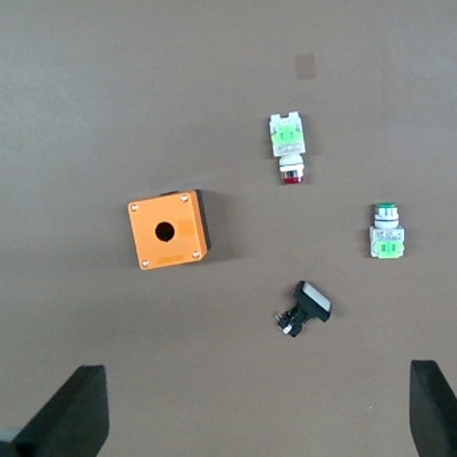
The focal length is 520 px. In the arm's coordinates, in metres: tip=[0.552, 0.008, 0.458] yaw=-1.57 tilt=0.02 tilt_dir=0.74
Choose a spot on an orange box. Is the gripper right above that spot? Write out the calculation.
Orange box: pixel (167, 221)
Spot straight below the gripper: (292, 205)
Error right in the image ≈ -0.137 m
Error up in the image ≈ -0.008 m
Image right, in the arm's axes = (cos(yaw), sin(yaw)) = (cos(-1.57), sin(-1.57)) = (0.001, -1.000)
Image up, in the arm's axes = (-sin(yaw), cos(yaw)) = (1.000, 0.001)
Move = error right × image right + error up × image up = -0.137 × (0.001, -1.000) + (-0.008) × (1.000, 0.001) = (-0.008, 0.137) m
New position = tip + move = (0.552, 0.008) + (-0.008, 0.137) = (0.544, 0.145) m
Distance to move = √((-0.008)² + 0.137²) = 0.137 m
Lined up (within 0.02 m)? 0.137 ≥ 0.02, so no
